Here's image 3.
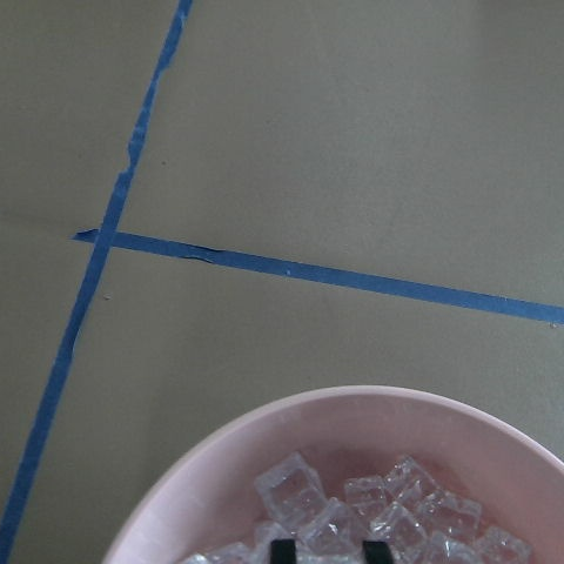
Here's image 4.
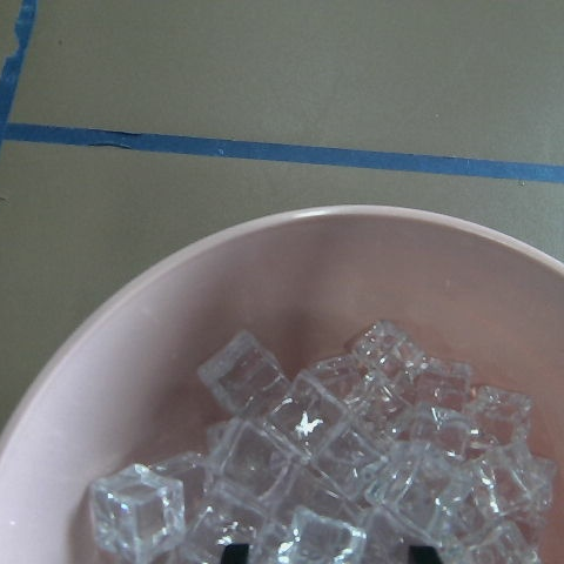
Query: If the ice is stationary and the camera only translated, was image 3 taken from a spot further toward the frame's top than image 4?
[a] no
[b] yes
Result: [b] yes
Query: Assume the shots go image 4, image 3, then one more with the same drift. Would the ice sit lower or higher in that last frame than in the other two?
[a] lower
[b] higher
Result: [a] lower
